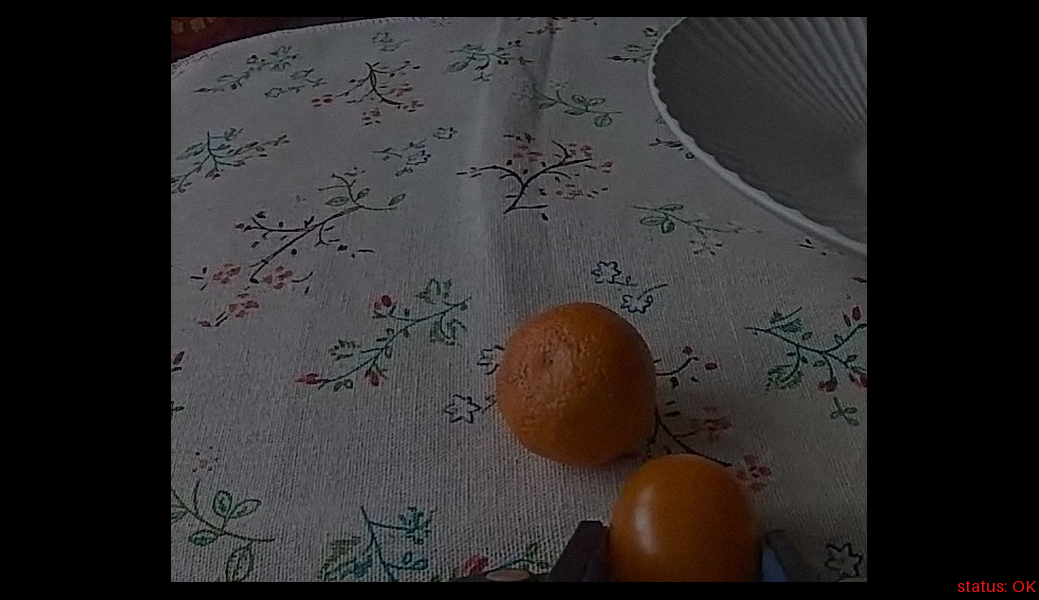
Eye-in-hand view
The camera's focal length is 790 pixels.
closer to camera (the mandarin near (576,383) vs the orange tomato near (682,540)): The orange tomato
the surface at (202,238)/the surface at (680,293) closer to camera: The surface at (680,293)
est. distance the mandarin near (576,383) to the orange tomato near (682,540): 42 millimetres
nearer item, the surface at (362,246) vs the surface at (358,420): The surface at (358,420)
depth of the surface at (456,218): 256 millimetres
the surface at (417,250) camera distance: 246 millimetres
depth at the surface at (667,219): 248 millimetres
